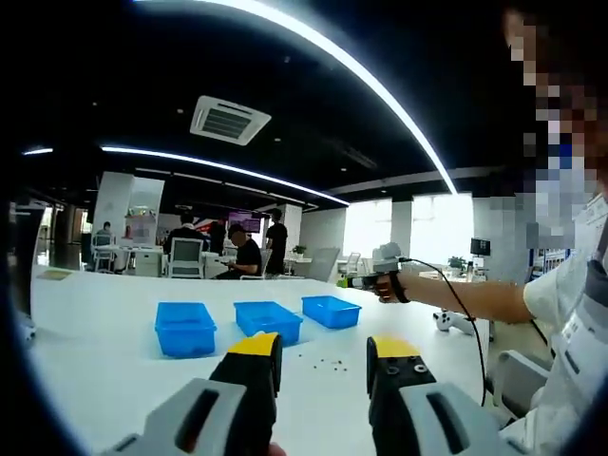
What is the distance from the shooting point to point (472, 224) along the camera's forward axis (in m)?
3.393

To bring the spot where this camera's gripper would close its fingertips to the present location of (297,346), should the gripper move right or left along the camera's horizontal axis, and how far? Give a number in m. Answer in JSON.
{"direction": "left", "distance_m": 0.042}

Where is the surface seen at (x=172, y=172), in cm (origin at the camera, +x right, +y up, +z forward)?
(-341.6, 169.2, 356.0)

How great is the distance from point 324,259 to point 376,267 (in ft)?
4.443

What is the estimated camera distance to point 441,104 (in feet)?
5.158

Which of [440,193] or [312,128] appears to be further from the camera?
[440,193]

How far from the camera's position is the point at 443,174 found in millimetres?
2904

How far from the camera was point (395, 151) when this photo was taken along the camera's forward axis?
2.824 m

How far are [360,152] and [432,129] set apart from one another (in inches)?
49.95

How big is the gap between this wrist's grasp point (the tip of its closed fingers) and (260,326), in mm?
295

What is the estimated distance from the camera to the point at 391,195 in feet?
15.081

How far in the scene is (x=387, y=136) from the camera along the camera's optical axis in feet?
8.087

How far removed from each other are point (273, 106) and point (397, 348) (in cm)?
260.1

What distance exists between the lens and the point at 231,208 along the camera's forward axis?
16.884 ft

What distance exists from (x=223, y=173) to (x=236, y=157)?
1.020 metres

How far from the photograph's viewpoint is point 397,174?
362.1cm

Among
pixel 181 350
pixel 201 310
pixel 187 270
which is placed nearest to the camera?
pixel 181 350

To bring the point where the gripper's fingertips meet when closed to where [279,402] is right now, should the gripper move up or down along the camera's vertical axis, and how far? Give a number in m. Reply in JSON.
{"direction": "down", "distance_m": 0.167}

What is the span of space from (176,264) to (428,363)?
272.9cm

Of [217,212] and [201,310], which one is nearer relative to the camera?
[201,310]

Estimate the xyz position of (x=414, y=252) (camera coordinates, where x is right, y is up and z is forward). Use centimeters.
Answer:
(222.5, -18.0, 422.6)

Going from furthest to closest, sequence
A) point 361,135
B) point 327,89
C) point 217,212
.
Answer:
point 217,212, point 361,135, point 327,89

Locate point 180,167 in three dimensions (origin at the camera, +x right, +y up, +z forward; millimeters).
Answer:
(-3052, 1711, 3454)

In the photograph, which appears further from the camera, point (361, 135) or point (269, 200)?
point (269, 200)

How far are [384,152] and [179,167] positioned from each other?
422.2 centimetres

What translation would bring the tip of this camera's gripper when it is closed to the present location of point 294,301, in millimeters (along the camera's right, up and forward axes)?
(-90, -181, 661)

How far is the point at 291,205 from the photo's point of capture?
541.0 cm
